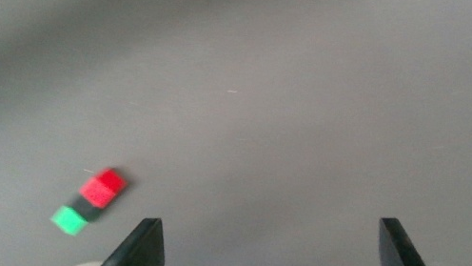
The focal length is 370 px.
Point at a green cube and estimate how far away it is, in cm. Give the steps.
Position in the image: (67, 218)
Edge pixels: (58, 211), (80, 231)
Size in the image = sqrt((80 - 58)^2 + (231 - 211)^2) = 30 px
Real size ≈ 4.5 cm
Depth = focal length * real size / size in the image = 370 * 4.5 / 30 = 55.5 cm
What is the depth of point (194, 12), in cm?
49.1
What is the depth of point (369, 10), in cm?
47.2
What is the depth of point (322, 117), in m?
0.506
